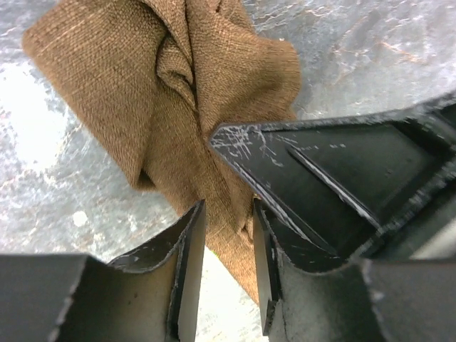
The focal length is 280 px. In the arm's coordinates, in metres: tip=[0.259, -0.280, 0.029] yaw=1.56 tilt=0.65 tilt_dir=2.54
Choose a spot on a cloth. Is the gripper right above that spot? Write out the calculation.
Cloth: at (151, 73)
Spot straight below the gripper: (220, 197)
Gap right in the picture ~ -0.033 m
Gap up in the picture ~ 0.068 m
Picture right, in the arm's axes = (cos(yaw), sin(yaw)) = (cos(1.56), sin(1.56)) = (0.011, 1.000)
Picture up, in the arm's axes = (-sin(yaw), cos(yaw)) = (-1.000, 0.011)
Move = gap right * picture right + gap up * picture up = -0.033 * (0.011, 1.000) + 0.068 * (-1.000, 0.011) = (-0.068, -0.032) m
Goal = tip + move = (0.259, -0.280) + (-0.068, -0.032) = (0.191, -0.312) m
Distance to move = sqrt((-0.068)**2 + (-0.032)**2) = 0.075 m
Lined up (within 0.02 m)? 0.075 >= 0.02, so no
